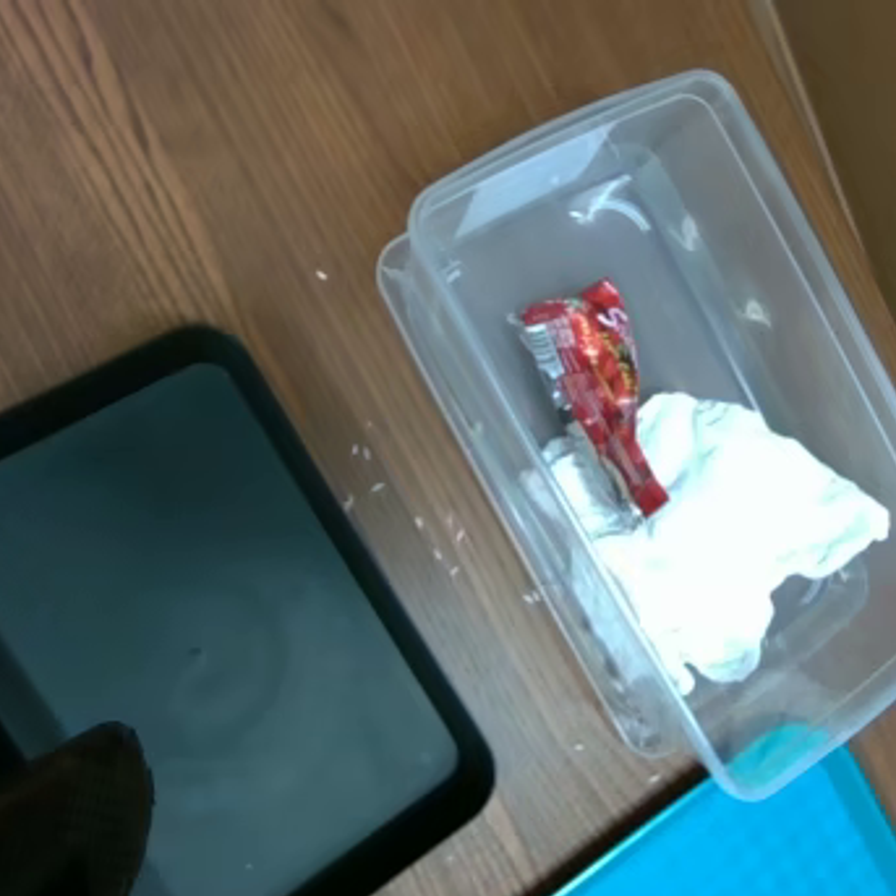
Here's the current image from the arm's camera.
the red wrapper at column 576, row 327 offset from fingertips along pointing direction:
382 mm
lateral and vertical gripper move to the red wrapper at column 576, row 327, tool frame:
8 mm to the right and 61 mm down
